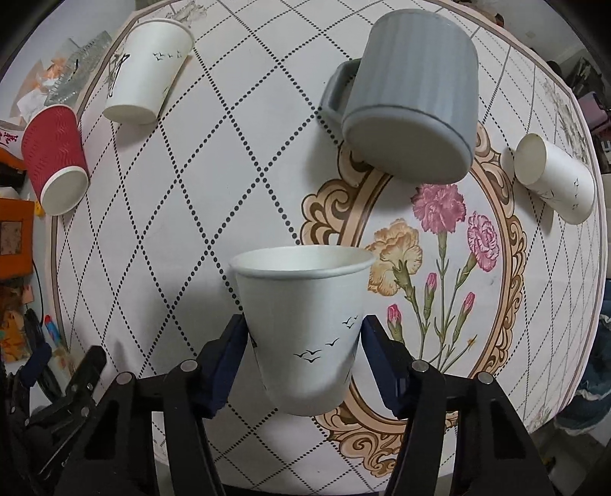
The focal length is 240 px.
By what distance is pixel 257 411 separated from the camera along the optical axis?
0.161m

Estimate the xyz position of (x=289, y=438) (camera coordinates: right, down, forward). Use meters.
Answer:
(-0.012, 0.157, 0.162)

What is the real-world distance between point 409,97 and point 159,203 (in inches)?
7.02

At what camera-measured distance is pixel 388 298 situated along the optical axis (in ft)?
0.505

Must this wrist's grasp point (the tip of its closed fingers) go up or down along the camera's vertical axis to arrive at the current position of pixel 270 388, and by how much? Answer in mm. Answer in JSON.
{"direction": "down", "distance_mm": 32}

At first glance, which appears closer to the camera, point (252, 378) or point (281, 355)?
point (281, 355)

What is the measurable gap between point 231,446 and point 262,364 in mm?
150

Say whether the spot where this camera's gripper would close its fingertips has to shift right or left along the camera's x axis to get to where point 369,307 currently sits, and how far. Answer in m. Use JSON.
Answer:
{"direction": "right", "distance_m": 0.043}

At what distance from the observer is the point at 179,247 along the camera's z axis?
156mm

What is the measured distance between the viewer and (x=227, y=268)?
0.156 m

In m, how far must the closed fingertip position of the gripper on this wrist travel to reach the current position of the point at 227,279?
0.064

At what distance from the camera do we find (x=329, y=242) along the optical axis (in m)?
0.153

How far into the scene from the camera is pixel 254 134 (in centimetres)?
15.0

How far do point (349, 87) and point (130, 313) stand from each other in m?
0.261

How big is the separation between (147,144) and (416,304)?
0.834ft

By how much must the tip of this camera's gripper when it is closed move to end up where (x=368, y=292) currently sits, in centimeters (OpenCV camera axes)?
(4.3, -1.4, 2.5)

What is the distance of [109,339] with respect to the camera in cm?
16.4

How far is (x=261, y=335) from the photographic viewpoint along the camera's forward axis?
98 mm

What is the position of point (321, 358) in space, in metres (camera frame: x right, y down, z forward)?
(0.008, 0.043, 0.096)

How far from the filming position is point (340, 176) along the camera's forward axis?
5.94 inches

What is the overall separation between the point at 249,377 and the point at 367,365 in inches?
3.48

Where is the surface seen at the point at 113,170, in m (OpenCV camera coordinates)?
(-0.178, -0.083, 0.155)

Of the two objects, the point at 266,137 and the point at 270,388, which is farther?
the point at 266,137

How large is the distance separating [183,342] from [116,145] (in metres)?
0.196
